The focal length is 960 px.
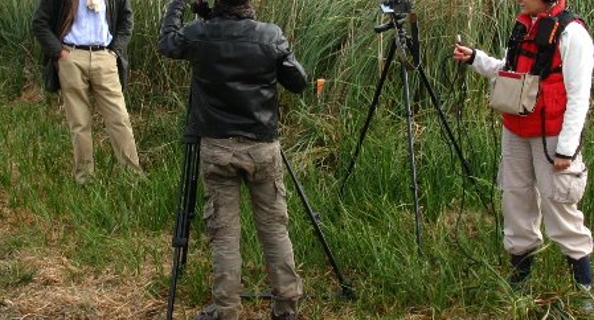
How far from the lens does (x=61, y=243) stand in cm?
585

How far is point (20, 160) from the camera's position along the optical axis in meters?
7.32

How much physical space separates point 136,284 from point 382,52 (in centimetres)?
280

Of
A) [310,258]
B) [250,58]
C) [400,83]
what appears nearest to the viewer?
[250,58]

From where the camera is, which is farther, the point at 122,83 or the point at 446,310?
the point at 122,83

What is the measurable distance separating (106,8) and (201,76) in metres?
2.95

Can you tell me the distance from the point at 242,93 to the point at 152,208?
2045 millimetres

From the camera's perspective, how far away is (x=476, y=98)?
22.4ft

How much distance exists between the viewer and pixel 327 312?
15.5ft

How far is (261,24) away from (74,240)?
2.28 m

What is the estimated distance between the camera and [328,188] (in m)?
6.08

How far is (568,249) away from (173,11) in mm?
2092

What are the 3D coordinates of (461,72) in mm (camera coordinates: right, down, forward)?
(1201, -645, 7041)

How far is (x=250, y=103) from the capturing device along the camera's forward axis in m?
4.29

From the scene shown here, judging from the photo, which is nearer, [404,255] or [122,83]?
[404,255]

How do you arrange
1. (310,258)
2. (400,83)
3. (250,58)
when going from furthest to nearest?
1. (400,83)
2. (310,258)
3. (250,58)

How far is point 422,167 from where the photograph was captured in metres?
6.16

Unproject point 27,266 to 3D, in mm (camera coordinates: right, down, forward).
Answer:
(-1565, 618, 5533)

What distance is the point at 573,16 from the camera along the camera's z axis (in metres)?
4.19

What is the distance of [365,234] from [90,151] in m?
2.78

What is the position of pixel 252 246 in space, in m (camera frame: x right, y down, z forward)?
(-0.25, 0.48, 5.37)

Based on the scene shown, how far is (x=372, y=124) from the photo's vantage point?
264 inches
